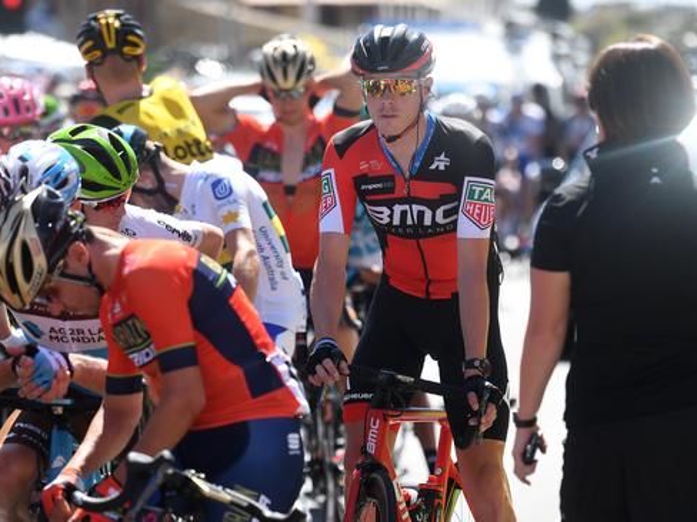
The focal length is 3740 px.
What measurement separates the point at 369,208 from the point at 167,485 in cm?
415

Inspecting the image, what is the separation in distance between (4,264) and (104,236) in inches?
18.8

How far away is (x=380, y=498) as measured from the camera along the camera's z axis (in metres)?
13.1

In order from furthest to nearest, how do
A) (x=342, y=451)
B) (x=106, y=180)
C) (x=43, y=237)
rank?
(x=342, y=451) > (x=106, y=180) > (x=43, y=237)

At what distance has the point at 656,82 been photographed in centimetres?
1045

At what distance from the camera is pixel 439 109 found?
30.1 m

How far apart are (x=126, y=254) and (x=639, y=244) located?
1.43 metres

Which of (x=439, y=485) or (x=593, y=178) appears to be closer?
(x=593, y=178)

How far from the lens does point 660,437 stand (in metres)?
10.4

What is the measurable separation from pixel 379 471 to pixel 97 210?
1414mm

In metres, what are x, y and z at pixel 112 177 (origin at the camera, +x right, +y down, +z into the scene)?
(-0.81, -0.28, 12.73)

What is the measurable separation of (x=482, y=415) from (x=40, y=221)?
308 centimetres

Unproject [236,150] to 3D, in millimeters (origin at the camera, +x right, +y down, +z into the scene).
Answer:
(-645, -637, 21503)

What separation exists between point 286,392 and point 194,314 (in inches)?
25.8

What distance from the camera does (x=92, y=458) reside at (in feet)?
34.3

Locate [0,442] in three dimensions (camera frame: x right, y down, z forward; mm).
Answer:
(-1203, 630, 12936)

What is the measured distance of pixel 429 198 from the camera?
1405cm

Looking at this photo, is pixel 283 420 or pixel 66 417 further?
pixel 66 417

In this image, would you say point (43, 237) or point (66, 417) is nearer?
point (43, 237)

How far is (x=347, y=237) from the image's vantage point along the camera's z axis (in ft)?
46.2

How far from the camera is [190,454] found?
35.0 feet

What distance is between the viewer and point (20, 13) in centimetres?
3358

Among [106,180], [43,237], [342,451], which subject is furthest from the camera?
[342,451]
